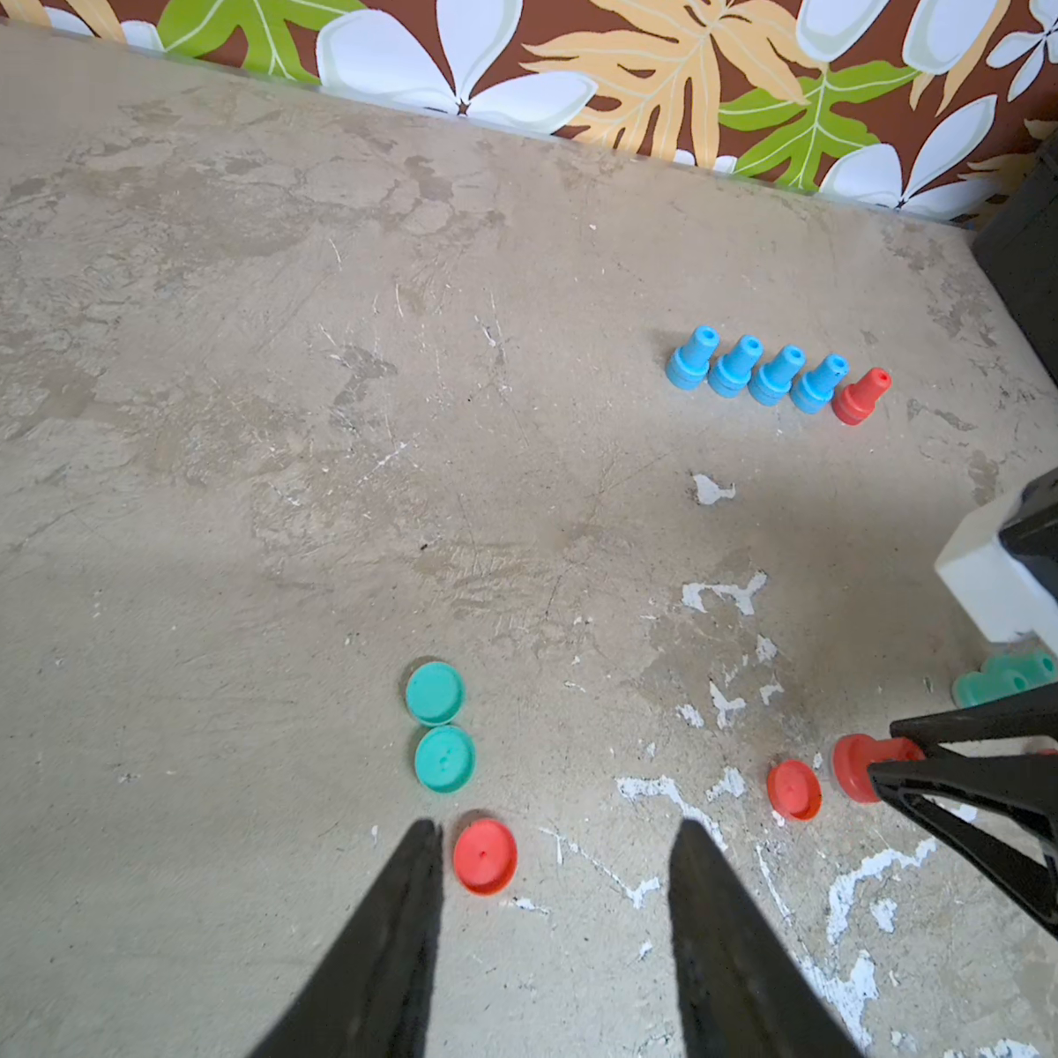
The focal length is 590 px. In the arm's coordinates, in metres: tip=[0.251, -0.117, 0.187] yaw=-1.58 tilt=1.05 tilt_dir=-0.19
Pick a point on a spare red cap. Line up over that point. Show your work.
Spare red cap: at (483, 853)
Spot straight below the gripper: (431, 888)
Gap right in the image ≈ 0.020 m
Gap up in the image ≈ 0.011 m
Image right, in the arm's axes = (cos(yaw), sin(yaw)) = (cos(-1.58), sin(-1.58)) = (-0.009, -1.000)
Image up, in the arm's axes = (-sin(yaw), cos(yaw)) = (1.000, -0.009)
Move = gap right × image right + gap up × image up = 0.020 × (-0.009, -1.000) + 0.011 × (1.000, -0.009) = (0.011, -0.020) m
New position = tip + move = (0.251, -0.117) + (0.011, -0.020) = (0.262, -0.137) m
Distance to move = √(0.011² + (-0.020)²) = 0.023 m
Lined up to begin with (within 0.02 m)? 0.023 ≥ 0.02, so no
